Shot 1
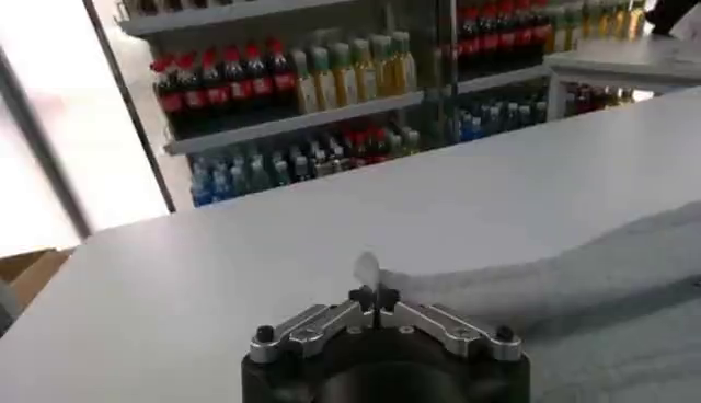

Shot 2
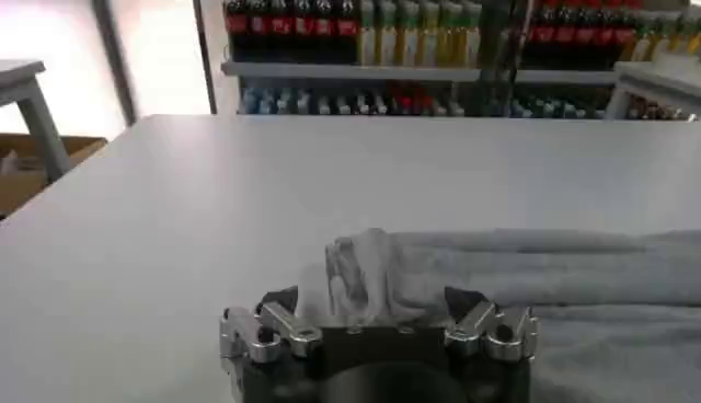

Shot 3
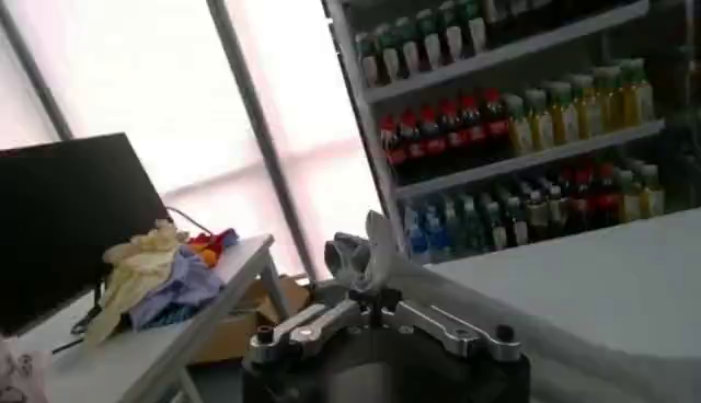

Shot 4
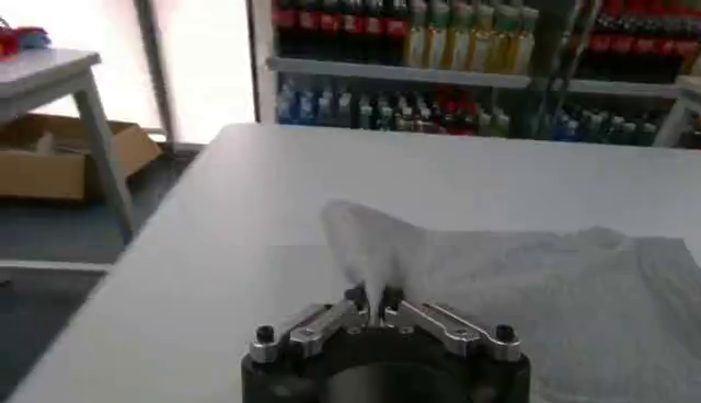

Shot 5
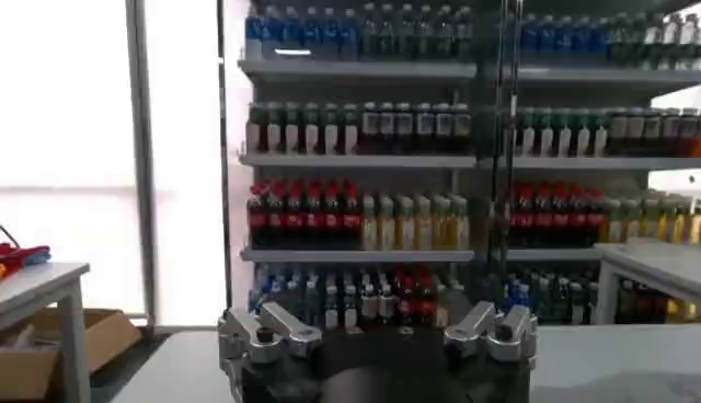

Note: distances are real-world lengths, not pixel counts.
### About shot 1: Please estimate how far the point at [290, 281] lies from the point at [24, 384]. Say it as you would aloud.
Twenty centimetres.

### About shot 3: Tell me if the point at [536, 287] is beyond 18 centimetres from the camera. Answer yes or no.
Yes.

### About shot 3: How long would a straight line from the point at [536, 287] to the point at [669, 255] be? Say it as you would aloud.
Sixteen centimetres.

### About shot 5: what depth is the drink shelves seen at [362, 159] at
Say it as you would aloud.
One hundred thirty-four centimetres.

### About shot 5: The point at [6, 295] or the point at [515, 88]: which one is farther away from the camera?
The point at [515, 88].

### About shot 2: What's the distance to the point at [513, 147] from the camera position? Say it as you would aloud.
Forty-eight centimetres.

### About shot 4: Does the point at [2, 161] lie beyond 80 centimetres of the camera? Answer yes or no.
Yes.

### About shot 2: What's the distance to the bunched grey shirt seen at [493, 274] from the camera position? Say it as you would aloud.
Twenty-five centimetres.

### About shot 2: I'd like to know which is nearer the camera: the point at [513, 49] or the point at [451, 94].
The point at [513, 49].

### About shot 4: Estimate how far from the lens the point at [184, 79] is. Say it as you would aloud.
One hundred eighty-three centimetres.

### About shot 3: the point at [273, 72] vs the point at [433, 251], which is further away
The point at [273, 72].

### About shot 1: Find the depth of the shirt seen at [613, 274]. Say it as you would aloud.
Twenty-six centimetres.

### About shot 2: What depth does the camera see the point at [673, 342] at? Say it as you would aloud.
Twenty centimetres.

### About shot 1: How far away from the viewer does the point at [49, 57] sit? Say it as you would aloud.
One hundred fifty centimetres.

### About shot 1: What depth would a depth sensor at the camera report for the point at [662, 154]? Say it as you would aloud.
Forty-three centimetres.

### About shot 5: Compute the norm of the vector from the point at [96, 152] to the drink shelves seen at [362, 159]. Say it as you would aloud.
One hundred fifty-two centimetres.

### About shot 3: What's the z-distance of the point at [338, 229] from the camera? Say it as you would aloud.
Two hundred eleven centimetres.

